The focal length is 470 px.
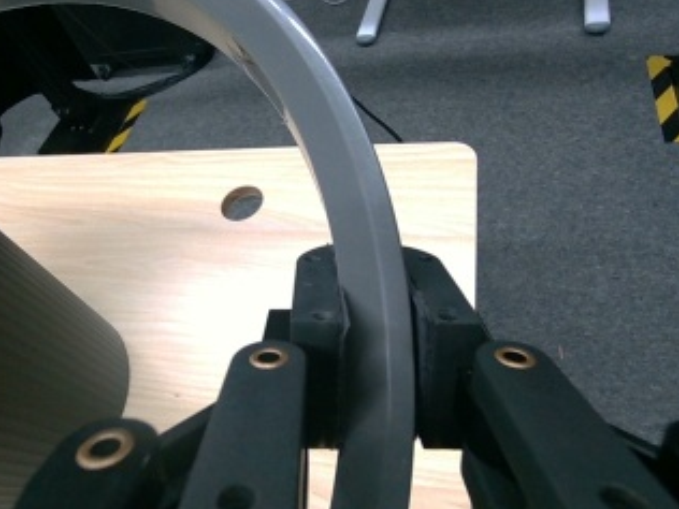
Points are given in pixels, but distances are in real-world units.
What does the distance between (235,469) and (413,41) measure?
1796mm

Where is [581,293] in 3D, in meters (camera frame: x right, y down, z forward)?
(0.536, 0.086, 1.051)

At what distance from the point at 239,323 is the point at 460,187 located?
0.255 metres

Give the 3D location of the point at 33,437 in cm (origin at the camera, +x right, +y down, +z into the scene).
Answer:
(-21.6, 12.9, 32.0)

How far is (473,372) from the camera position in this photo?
72 mm

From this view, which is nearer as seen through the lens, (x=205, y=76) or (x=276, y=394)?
(x=276, y=394)

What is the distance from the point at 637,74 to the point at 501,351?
5.342ft

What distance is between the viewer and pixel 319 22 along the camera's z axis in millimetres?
1832

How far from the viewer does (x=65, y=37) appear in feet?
5.277

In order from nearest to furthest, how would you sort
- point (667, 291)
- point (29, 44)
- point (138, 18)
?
point (667, 291) → point (29, 44) → point (138, 18)

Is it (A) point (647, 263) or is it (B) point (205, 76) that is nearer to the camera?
(A) point (647, 263)

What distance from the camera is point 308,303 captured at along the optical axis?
0.080 metres

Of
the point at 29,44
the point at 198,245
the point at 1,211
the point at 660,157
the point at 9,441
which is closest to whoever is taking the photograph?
the point at 9,441

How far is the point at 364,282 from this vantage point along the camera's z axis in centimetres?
8.4

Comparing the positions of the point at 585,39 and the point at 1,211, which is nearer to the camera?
the point at 1,211

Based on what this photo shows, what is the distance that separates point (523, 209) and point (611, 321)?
337mm

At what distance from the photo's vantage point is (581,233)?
1.128m

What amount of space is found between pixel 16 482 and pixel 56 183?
40.5cm

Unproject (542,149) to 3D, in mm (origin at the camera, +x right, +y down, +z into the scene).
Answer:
(551, -287, 1283)

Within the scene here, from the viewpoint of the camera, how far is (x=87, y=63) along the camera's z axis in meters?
1.731

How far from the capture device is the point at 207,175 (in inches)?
21.85

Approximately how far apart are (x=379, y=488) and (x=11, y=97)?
2.104 m

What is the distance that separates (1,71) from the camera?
162.7cm
